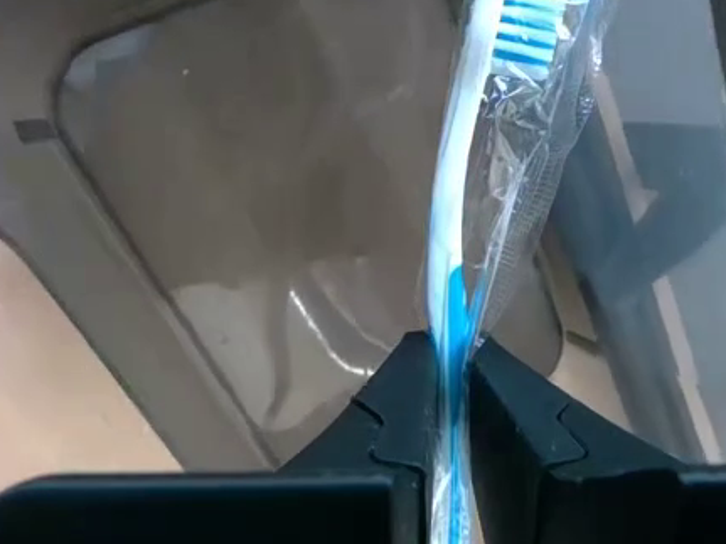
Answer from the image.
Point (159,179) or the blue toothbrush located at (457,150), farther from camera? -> point (159,179)
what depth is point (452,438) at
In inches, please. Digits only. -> 3.8
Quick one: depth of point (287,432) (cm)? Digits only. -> 18.5
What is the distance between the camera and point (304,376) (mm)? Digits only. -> 183
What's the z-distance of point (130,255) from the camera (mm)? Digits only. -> 158
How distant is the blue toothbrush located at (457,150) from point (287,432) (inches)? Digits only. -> 4.5
